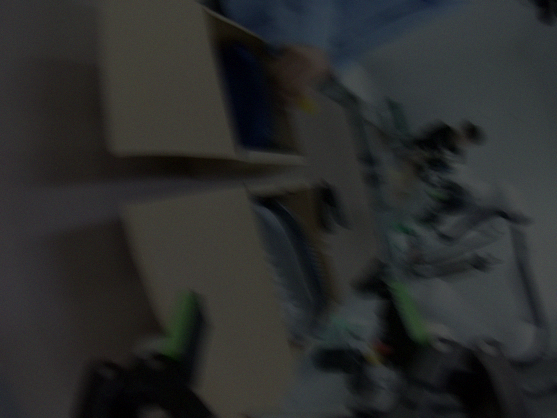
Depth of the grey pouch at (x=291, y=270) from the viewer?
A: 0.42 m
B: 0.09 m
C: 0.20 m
A

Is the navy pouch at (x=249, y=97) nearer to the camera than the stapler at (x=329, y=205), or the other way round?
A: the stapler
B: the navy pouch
B

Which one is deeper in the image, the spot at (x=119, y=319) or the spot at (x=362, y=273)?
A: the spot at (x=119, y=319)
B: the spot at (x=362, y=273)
B

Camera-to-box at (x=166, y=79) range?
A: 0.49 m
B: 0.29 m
B

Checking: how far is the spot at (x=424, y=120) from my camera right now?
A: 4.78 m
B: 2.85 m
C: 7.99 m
B

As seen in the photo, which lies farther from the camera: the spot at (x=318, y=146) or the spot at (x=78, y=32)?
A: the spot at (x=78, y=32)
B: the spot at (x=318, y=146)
B

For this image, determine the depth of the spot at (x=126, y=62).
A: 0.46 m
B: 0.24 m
B

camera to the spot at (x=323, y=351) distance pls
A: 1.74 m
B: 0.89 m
B

